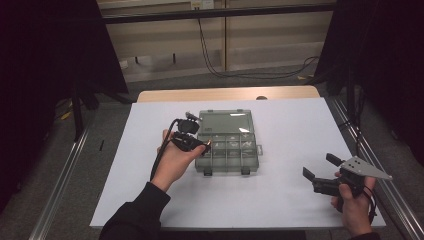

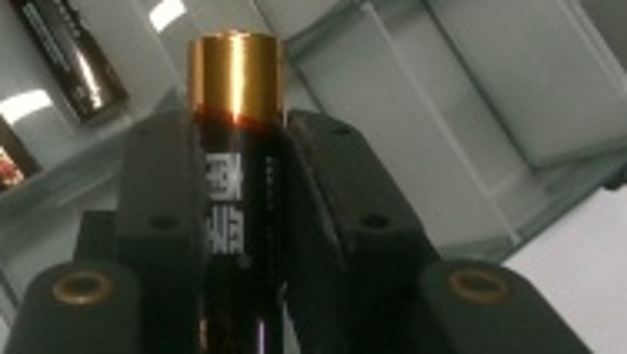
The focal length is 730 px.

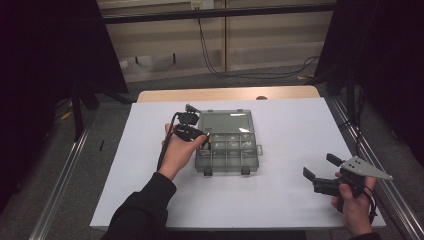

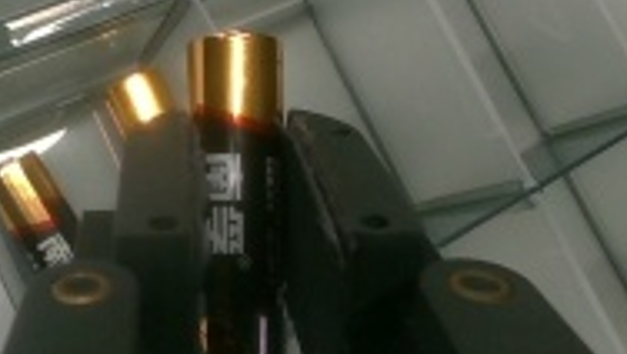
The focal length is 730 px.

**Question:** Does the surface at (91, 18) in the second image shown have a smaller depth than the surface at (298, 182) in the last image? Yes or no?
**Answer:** no

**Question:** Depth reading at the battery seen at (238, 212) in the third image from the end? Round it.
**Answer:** 4 inches

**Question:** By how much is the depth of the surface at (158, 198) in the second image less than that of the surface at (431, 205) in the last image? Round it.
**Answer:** 4 inches

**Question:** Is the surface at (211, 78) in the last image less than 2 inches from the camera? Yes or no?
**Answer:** no

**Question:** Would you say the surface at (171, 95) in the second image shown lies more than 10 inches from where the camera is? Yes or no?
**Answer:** no

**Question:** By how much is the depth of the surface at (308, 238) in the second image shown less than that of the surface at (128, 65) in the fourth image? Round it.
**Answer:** 3 inches

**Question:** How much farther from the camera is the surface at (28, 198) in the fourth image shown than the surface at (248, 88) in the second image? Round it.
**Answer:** 2 inches

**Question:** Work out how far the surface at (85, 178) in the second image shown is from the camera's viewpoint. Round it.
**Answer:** 7 inches

